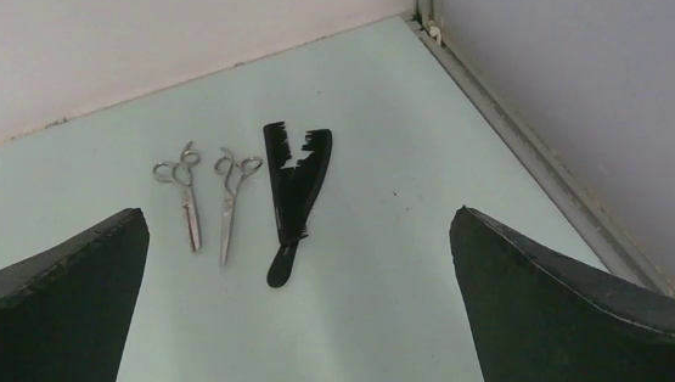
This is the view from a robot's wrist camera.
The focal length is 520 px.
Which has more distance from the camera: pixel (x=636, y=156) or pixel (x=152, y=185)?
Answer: pixel (x=152, y=185)
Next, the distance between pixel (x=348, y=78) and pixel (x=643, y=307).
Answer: around 59.4cm
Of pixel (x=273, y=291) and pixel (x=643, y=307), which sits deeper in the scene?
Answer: pixel (x=273, y=291)
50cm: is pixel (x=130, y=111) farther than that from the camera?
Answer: yes
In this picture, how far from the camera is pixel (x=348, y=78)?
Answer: around 65.5cm
